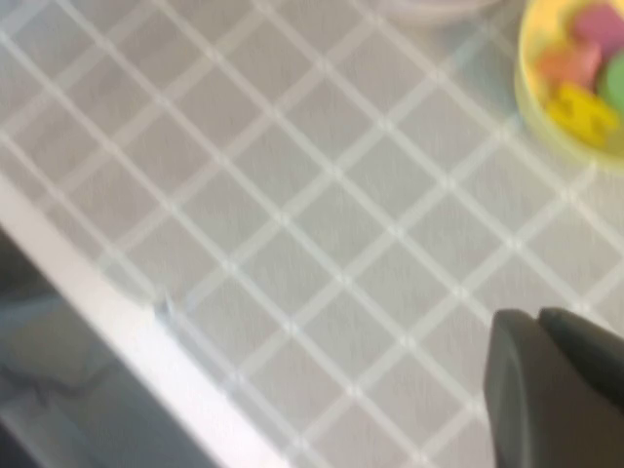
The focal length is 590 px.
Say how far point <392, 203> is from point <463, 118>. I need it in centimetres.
6.0
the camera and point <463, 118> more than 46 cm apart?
no
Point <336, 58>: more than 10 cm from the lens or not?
yes
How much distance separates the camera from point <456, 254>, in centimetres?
31.4
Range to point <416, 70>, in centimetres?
32.5
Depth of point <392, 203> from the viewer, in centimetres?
31.8
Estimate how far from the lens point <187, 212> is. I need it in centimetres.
32.2
